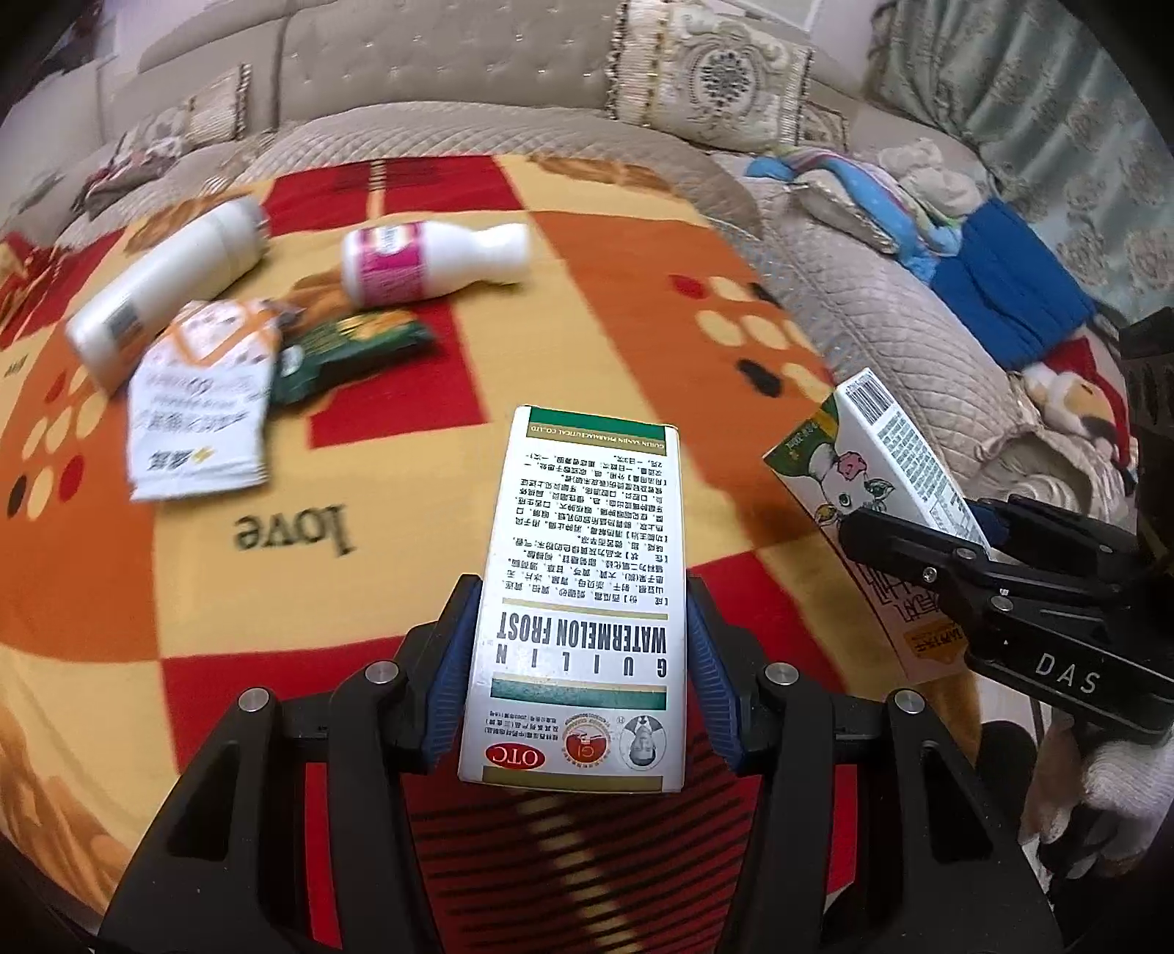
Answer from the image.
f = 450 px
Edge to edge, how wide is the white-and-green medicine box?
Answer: 0.049 meters, roughly.
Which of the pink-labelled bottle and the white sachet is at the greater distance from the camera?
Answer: I think the pink-labelled bottle.
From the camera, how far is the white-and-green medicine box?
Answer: Around 0.105 meters.
